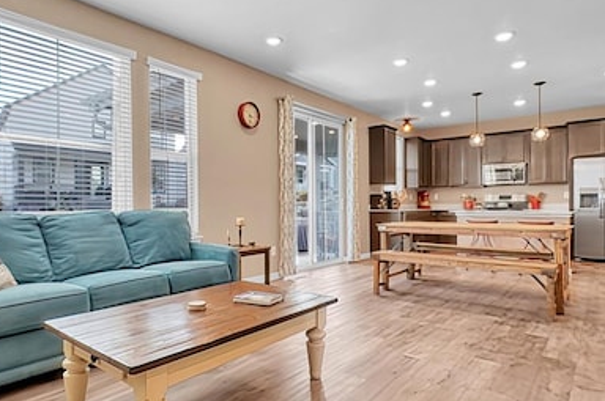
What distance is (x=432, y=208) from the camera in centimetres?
902

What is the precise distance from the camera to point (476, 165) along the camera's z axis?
335 inches

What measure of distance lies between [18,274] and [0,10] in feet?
6.40

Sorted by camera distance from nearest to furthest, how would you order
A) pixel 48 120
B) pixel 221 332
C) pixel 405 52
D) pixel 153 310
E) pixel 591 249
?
pixel 221 332 → pixel 153 310 → pixel 48 120 → pixel 405 52 → pixel 591 249

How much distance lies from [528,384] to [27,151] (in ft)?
12.4

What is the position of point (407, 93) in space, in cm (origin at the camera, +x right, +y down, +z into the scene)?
(159, -167, 629)

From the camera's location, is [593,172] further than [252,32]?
Yes

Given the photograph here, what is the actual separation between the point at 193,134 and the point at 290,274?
2.31m

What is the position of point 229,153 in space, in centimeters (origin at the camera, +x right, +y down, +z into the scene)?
(-89, -56, 464)

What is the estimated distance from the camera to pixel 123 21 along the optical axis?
141 inches

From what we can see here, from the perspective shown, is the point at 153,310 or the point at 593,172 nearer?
the point at 153,310

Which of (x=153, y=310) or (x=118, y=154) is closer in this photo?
(x=153, y=310)

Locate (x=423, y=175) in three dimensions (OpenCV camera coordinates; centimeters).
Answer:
(258, -56, 888)

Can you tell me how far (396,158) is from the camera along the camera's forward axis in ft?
26.9

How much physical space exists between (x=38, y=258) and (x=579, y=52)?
18.8 ft

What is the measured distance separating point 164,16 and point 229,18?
59cm

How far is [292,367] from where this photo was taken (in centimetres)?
253

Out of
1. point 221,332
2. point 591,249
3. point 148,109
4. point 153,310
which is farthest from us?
point 591,249

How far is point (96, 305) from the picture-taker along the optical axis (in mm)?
2501

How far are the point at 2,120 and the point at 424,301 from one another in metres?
4.11

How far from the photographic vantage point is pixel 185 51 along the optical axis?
4.14 m

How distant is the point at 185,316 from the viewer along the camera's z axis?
2000 millimetres

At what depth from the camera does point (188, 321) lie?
1920 mm
